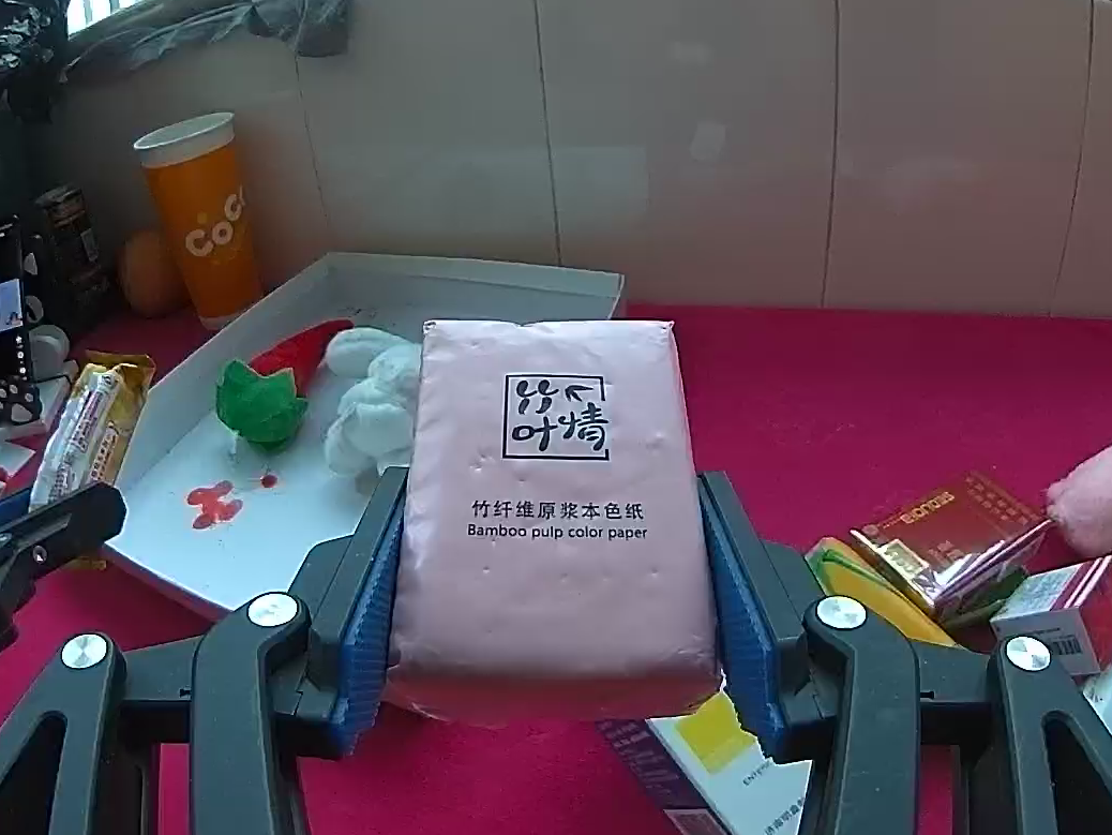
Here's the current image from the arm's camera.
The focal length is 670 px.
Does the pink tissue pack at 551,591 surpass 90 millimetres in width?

No

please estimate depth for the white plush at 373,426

31.1 centimetres from the camera.

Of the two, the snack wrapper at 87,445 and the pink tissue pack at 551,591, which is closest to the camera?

The nearer one is the pink tissue pack.

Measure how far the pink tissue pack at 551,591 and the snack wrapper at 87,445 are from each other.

That's roughly 18.1 centimetres.

